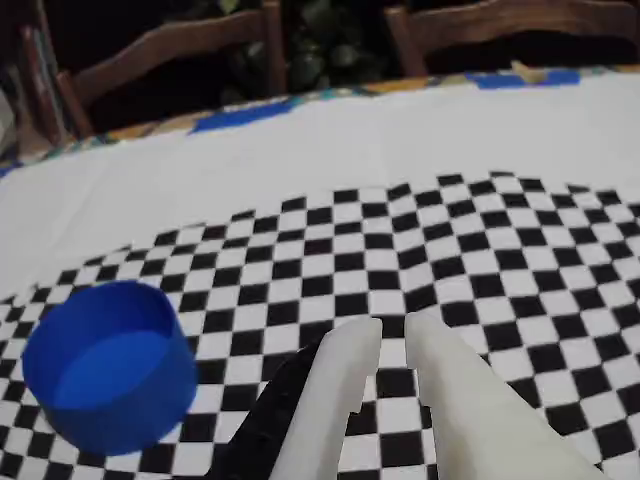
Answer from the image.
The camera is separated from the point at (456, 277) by 32.2 centimetres.
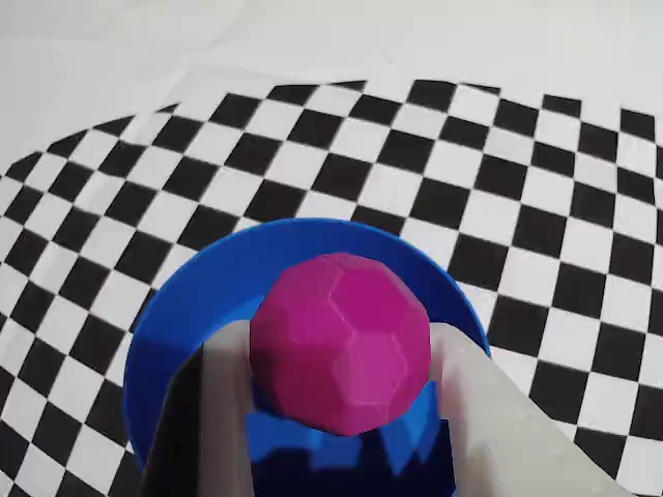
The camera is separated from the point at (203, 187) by 22.7 centimetres.
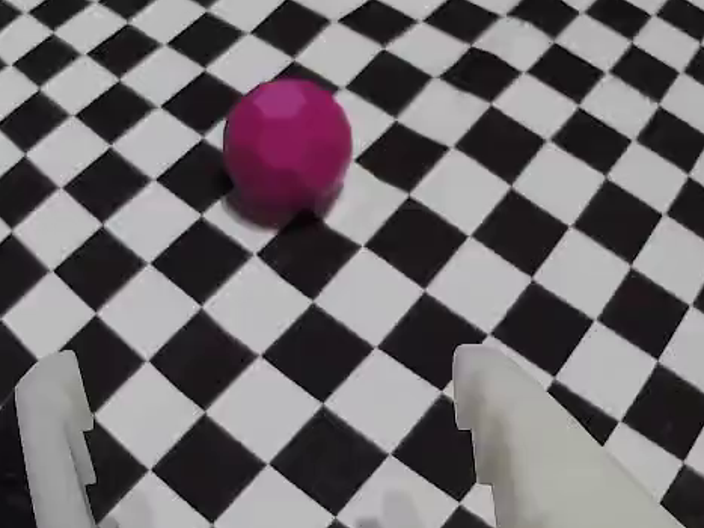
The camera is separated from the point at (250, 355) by 20.0 centimetres.
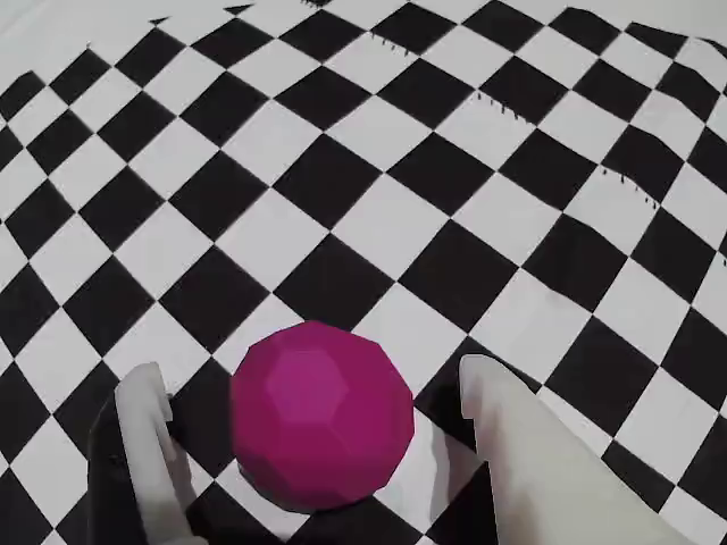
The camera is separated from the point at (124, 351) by 13.0 centimetres.
